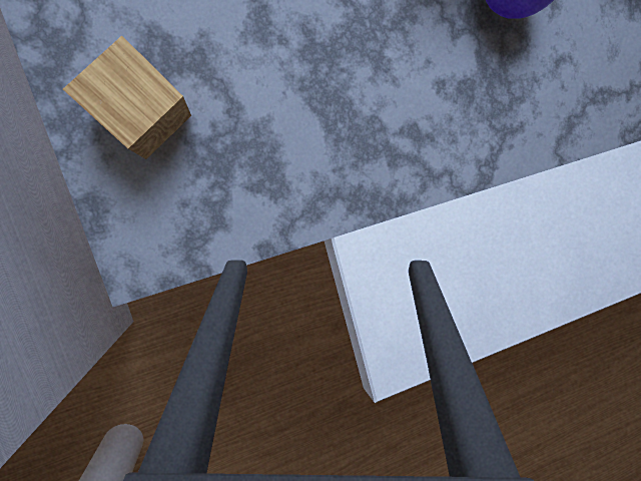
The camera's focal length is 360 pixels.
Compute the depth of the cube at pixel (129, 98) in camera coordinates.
19.4 centimeters.
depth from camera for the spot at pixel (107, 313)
Depth: 72.6 centimeters.
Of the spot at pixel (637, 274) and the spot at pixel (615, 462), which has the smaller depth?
Pretty sure it's the spot at pixel (637, 274).
